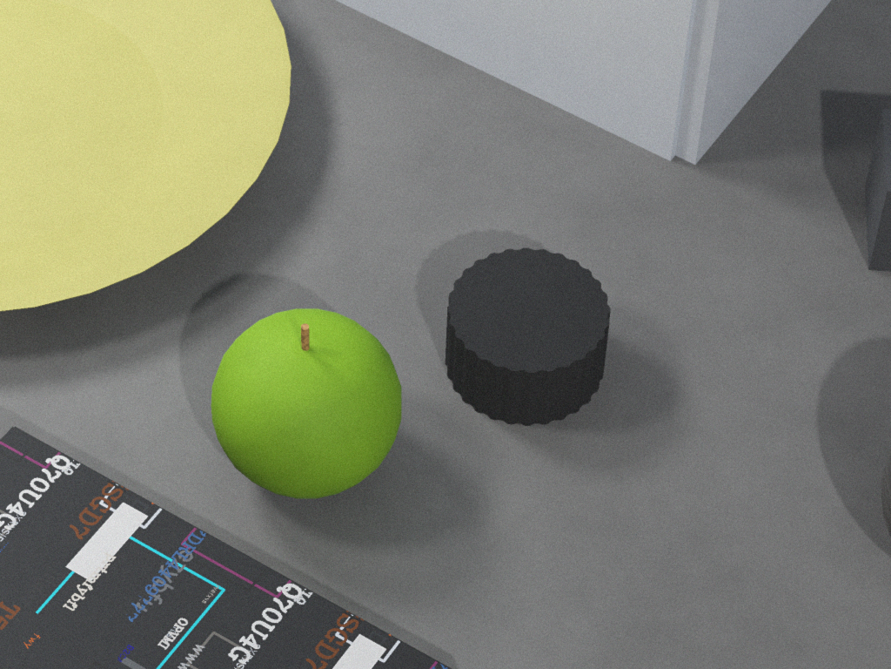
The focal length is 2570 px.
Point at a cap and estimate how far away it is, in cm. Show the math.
Location: (526, 336)
Endpoints: (520, 422), (533, 250)
Span in pixels = √((533 − 520)² + (422 − 250)²) = 172 px
Real span ≈ 5.8 cm
Distance = focal length × real span / span in pixels = 2570 × 5.8 / 172 = 86.7 cm
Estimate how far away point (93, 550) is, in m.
0.778
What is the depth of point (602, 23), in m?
0.898
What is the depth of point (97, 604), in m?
0.765
